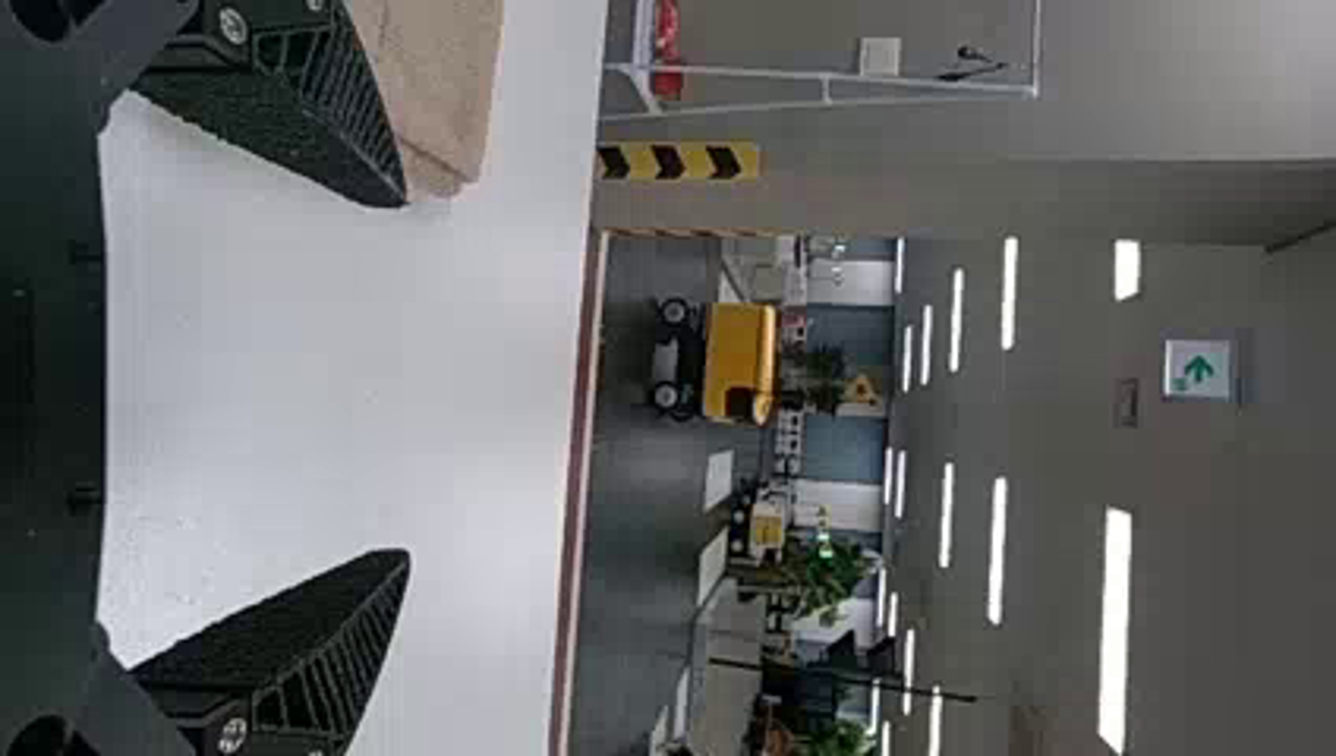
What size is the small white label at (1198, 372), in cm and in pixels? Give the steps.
True size ≈ 23.2 cm
Opposite edges: (1198, 341), (1198, 398)
Size in pixels = 398 - 341 = 57 px
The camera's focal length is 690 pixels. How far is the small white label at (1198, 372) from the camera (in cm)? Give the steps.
Depth = focal length * true size / size in pixels = 690 * 23.2 / 57 = 280.8 cm
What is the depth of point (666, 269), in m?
4.63
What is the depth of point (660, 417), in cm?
464.8
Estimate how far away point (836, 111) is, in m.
2.21
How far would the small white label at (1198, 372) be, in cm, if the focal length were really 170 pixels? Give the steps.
Depth = focal length * true size / size in pixels = 170 * 23.2 / 57 = 69.2 cm
